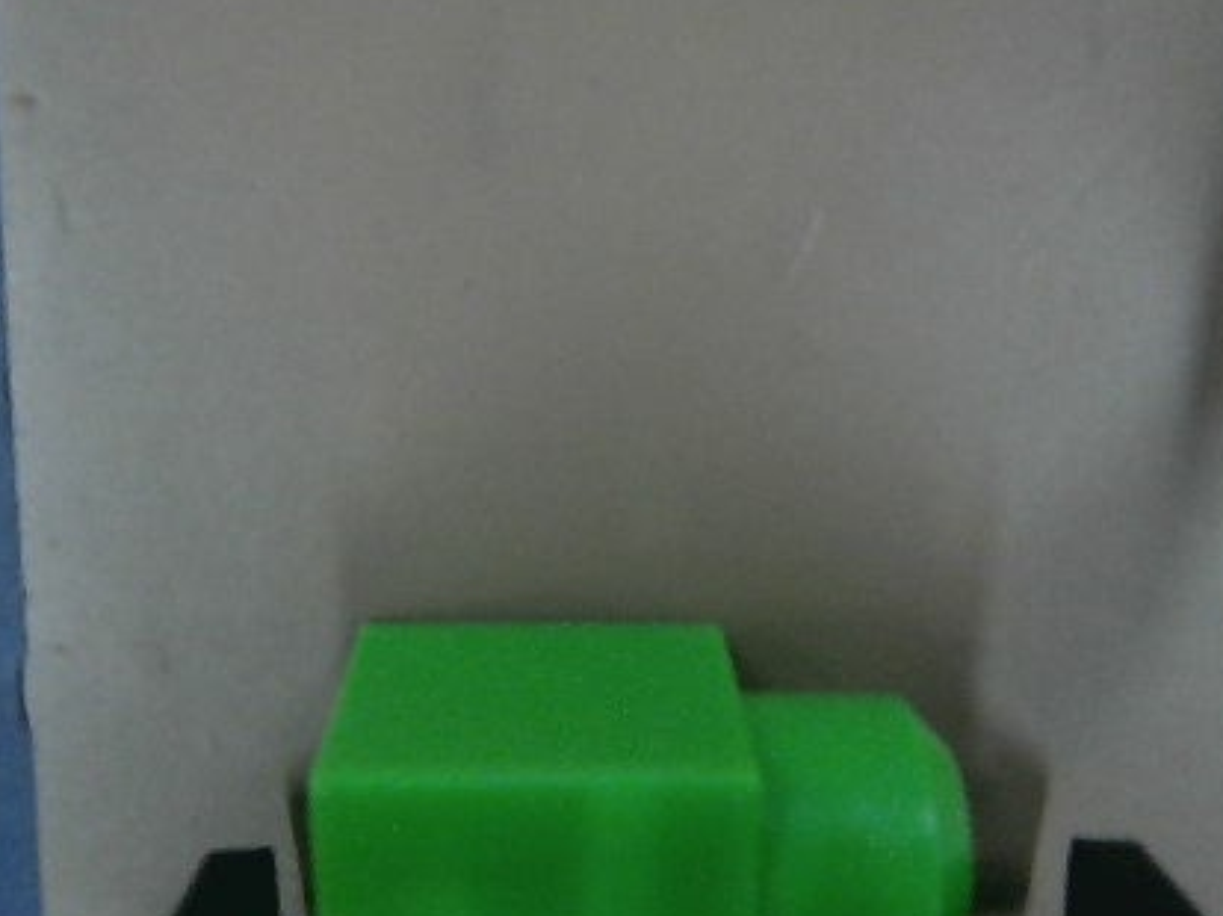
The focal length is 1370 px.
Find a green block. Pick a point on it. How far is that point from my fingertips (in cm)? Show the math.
Where the fingertips would meet: pixel (665, 884), depth: about 16.0 cm
Green block: pixel (568, 834), depth: about 11.4 cm
Ahead = object depth - fingertip depth = 11.4 - 16.0 = -4.6 cm
Right of the fingertips: about -1.1 cm
Down from the fingertips: about -2.1 cm
Straight-line distance = sqrt(ahead^2 + right^2 + down^2) = sqrt((-4.6)^2 + (-1.1)^2 + (-2.1)^2) = 5.2 cm
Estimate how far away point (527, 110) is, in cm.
13.1
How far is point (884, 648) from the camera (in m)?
0.144
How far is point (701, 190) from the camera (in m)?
0.132
